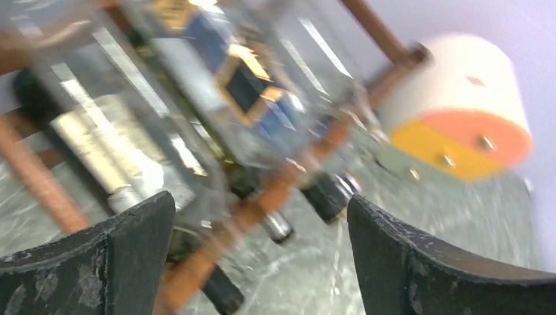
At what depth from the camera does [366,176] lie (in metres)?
0.665

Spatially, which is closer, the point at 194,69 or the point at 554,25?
the point at 194,69

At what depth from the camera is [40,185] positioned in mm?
202

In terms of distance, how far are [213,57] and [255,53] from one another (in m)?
0.032

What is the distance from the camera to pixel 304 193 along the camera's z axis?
0.283 meters

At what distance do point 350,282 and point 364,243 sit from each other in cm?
48.6

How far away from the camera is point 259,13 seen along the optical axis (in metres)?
0.311

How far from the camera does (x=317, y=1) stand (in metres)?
0.606

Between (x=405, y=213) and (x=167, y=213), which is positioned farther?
(x=405, y=213)

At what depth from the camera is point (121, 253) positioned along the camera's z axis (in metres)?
0.093

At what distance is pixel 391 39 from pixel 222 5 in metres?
0.274

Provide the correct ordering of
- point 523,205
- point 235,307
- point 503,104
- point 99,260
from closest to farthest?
point 99,260 < point 235,307 < point 503,104 < point 523,205

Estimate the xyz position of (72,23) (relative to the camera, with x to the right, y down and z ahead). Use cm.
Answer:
(-16.0, -10.4, 24.9)

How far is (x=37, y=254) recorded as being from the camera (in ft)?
0.242

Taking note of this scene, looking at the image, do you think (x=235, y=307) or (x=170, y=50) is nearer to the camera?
(x=170, y=50)

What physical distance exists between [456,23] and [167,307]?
64.0cm

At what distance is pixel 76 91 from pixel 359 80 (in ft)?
0.859

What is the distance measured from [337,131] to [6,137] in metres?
0.257

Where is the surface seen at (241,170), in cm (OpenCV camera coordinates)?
(-4.1, 1.4, 35.8)

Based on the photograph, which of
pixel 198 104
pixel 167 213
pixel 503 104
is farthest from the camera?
pixel 503 104

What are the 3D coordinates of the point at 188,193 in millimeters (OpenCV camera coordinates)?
(-80, 32, 288)

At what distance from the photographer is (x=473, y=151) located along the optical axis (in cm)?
55.4

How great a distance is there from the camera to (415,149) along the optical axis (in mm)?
583
